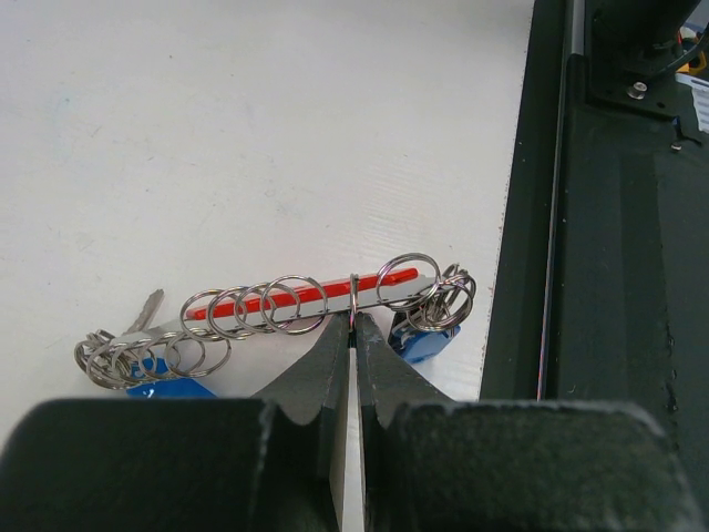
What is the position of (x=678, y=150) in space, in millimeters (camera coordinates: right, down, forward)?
(230, -88, 308)

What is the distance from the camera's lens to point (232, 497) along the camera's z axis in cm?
3.1

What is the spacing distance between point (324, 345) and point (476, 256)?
16.5 centimetres

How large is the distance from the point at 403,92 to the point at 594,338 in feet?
0.685

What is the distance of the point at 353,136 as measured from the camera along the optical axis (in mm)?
291

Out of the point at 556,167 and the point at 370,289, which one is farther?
the point at 556,167

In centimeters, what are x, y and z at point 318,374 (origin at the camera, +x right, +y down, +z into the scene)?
(-0.8, 2.1, 9.2)

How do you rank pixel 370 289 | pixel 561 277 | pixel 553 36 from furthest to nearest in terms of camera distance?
pixel 553 36 > pixel 561 277 > pixel 370 289

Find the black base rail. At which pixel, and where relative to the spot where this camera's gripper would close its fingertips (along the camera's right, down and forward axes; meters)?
(620, 222), offset (0.169, -0.049, 0.124)

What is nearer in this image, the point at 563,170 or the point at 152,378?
the point at 152,378

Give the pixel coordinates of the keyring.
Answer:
(310, 302)

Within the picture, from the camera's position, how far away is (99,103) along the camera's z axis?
28.7 centimetres

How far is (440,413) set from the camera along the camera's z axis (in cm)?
3.3

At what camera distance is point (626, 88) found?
1.090 ft

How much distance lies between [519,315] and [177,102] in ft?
0.851

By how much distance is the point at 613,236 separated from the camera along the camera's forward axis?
268 millimetres

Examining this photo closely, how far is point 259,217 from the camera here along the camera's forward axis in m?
0.255

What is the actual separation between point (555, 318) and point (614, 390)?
0.046 meters

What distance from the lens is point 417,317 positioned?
0.144 metres
